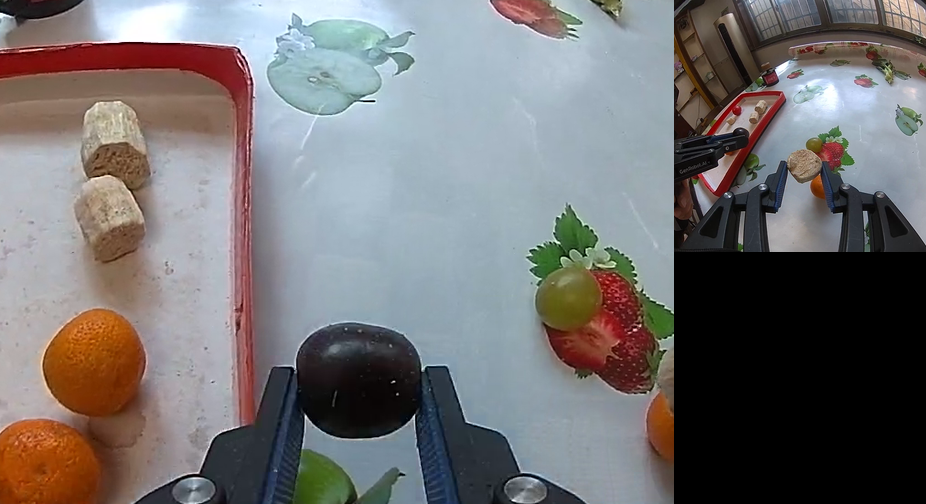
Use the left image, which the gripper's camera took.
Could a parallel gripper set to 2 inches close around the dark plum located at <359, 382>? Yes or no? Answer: yes
